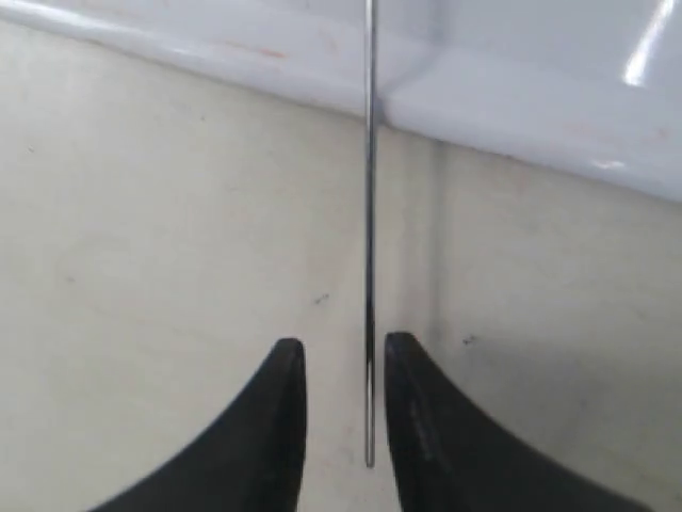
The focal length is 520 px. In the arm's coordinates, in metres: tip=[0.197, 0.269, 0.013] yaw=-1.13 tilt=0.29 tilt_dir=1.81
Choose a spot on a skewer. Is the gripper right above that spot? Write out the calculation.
Skewer: pixel (370, 213)
Where the gripper would land: (366, 339)
Offset right in the picture ≈ -0.002 m
Offset up in the picture ≈ 0.033 m
Picture right, in the arm's axes = (cos(yaw), sin(yaw)) = (cos(-1.13), sin(-1.13)) = (0.427, -0.904)
Picture up, in the arm's axes = (-sin(yaw), cos(yaw)) = (0.904, 0.427)
Move = offset right × picture right + offset up × picture up = -0.002 × (0.427, -0.904) + 0.033 × (0.904, 0.427) = (0.029, 0.016) m
Target = tip + move = (0.197, 0.269) + (0.029, 0.016) = (0.226, 0.285) m
Length of the move = √(0.029² + 0.016²) = 0.033 m
Lined up (within 0.02 m)? 0.033 ≥ 0.02, so no
